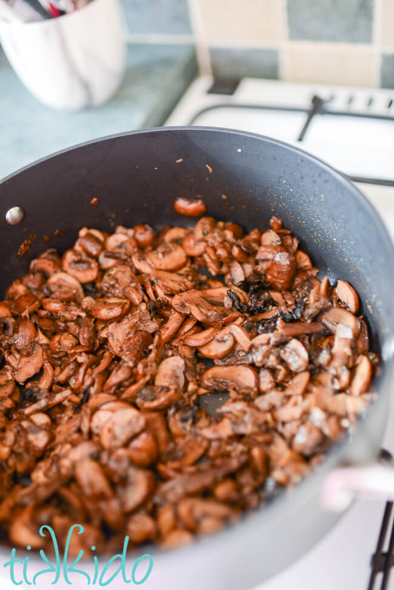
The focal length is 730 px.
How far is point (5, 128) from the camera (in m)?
0.68
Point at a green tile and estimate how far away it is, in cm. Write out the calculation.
Pixel: (244, 63)
Edges: (211, 61), (277, 64)
Span in the image = √((277 − 211)² + (64 − 61)²) = 66 px
Real span ≈ 6.5 cm
Distance from the camera = focal length × real span / span in the image = 730 × 6.5 / 66 = 71.9 cm
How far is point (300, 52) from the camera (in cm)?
67.2
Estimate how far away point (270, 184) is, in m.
0.56
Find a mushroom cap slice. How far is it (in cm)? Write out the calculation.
Pixel: (230, 378)
Edges: (200, 378), (257, 378)
Span in the image = 257 − 200 = 57 px
Real span ≈ 4.0 cm
Distance from the camera = focal length × real span / span in the image = 730 × 4.0 / 57 = 51.2 cm
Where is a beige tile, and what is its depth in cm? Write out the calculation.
Pixel: (329, 64)
Edges: (282, 60), (376, 66)
Span in the image = √((376 − 282)² + (66 − 60)²) = 94 px
Real span ≈ 8.7 cm
Distance from the camera = focal length × real span / span in the image = 730 × 8.7 / 94 = 67.6 cm
